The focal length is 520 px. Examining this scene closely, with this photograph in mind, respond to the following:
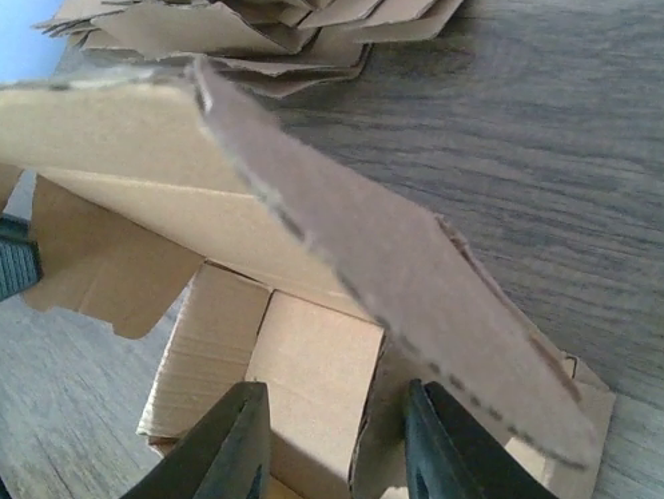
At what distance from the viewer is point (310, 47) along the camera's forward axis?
1.068ft

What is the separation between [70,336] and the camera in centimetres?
41.9

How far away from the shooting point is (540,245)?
0.707 ft

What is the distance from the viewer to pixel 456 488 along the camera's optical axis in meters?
0.064

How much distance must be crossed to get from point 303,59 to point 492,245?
6.84 inches

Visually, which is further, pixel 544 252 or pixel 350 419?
pixel 350 419

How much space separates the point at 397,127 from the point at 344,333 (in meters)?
0.112

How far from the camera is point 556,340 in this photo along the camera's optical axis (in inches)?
7.96

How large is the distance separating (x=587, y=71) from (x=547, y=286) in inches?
3.82

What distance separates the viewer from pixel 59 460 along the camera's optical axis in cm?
37.9

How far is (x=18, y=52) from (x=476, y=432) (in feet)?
2.519

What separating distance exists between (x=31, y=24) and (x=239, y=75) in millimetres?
528

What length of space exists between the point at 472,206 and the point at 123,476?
270 mm

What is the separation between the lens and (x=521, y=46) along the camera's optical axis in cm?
24.6

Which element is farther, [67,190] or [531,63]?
[531,63]

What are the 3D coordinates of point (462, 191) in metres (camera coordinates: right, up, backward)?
(0.061, 0.027, -0.244)

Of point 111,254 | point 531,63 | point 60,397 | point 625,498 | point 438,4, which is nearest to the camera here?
point 625,498

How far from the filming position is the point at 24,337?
18.36 inches

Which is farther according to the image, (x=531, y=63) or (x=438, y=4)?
(x=438, y=4)

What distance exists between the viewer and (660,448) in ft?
0.570

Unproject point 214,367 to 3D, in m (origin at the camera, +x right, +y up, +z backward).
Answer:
(-0.061, -0.061, -0.273)

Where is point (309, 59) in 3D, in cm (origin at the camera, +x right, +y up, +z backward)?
(-1.4, 11.9, -32.1)

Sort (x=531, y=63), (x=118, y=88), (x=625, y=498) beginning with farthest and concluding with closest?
(x=531, y=63) > (x=625, y=498) > (x=118, y=88)
